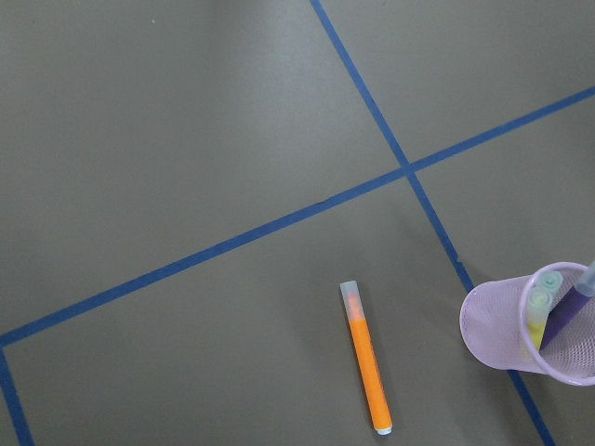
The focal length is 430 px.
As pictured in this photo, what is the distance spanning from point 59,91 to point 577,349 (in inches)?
20.13

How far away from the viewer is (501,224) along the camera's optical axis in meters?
0.44

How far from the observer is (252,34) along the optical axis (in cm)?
45.0

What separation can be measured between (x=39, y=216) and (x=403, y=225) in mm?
335

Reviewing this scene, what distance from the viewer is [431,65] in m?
0.47

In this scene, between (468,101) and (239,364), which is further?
(468,101)

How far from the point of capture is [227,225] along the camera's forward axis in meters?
0.40

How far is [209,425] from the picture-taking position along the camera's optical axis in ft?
1.18

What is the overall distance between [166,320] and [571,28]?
0.56 m

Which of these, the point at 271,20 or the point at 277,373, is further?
the point at 271,20

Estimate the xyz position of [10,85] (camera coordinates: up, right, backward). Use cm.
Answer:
(13.2, -27.0, -40.3)

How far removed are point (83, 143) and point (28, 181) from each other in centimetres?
5.8

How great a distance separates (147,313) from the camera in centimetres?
37.3

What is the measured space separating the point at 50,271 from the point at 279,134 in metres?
0.24

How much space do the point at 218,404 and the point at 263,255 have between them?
134 mm

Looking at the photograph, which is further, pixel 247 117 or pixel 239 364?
pixel 247 117

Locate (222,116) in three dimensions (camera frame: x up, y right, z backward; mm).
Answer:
(107, -74, -424)

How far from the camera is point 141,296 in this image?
37.6 cm

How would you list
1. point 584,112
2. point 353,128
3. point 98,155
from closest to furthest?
point 98,155, point 353,128, point 584,112

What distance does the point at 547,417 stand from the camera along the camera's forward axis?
1.305ft

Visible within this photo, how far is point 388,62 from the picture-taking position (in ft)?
1.52

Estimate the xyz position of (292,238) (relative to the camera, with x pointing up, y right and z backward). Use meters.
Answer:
(-0.013, -0.005, -0.406)

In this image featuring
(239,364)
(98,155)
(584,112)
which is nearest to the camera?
(239,364)
